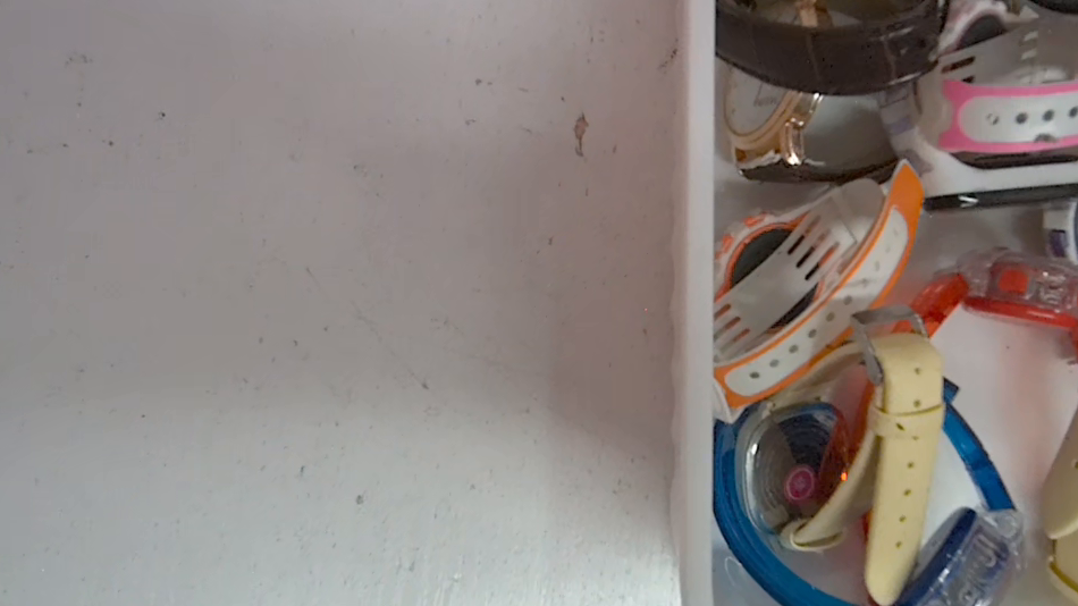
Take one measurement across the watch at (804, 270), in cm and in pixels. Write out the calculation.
Real size: about 3.7 cm
Opposite edges: (772, 213), (843, 338)
Size in the image = sqrt((843 - 772)^2 + (338 - 213)^2) = 144 px
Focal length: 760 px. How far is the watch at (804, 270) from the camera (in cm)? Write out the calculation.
Distance = focal length * real size / size in the image = 760 * 3.7 / 144 = 19.5 cm
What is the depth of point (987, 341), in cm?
23.0
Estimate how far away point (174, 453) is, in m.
0.20
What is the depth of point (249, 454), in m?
0.20
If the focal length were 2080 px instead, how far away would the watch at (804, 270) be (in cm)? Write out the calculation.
Distance = focal length * real size / size in the image = 2080 * 3.7 / 144 = 53.4 cm
